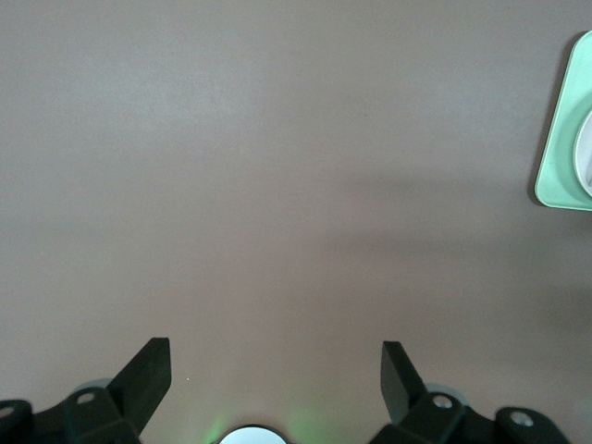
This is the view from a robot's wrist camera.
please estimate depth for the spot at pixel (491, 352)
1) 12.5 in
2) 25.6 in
2
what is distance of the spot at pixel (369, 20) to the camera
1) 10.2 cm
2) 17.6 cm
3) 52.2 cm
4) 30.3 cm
3
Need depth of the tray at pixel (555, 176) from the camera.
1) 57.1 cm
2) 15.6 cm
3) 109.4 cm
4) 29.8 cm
1
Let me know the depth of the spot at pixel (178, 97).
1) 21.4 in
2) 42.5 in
1
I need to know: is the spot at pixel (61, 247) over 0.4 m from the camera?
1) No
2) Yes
2
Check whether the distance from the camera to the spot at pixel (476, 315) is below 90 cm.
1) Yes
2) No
1
